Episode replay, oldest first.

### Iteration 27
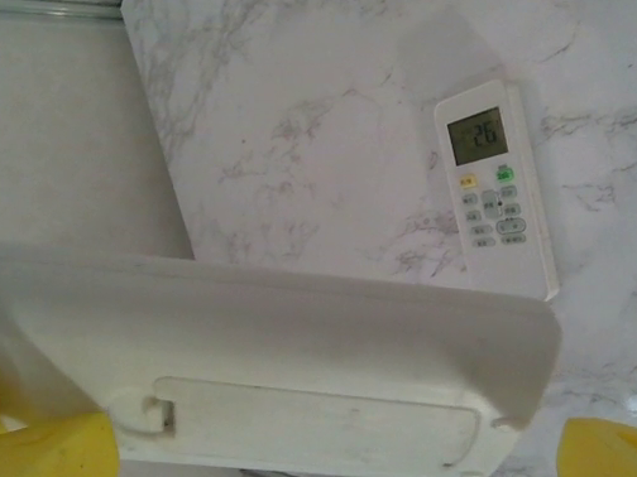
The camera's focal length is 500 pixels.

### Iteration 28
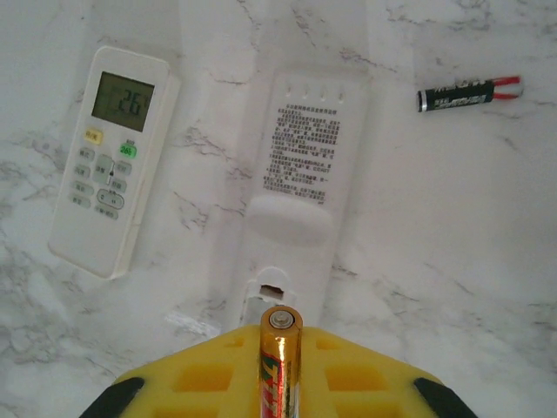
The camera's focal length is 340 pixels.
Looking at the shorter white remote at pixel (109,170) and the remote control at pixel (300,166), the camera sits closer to the remote control.
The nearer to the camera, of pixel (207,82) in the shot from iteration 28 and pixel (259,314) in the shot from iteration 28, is pixel (259,314) in the shot from iteration 28.
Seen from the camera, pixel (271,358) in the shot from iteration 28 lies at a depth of 8.2cm.
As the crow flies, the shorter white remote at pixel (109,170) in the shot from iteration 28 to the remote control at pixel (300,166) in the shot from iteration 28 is 11.4cm.
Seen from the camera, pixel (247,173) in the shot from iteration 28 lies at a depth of 19.1cm.
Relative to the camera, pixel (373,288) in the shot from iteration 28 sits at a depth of 17.2cm.
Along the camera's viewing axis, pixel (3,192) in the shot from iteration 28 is 24.1cm out.
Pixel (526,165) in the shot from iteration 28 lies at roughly 15.4cm from the camera.
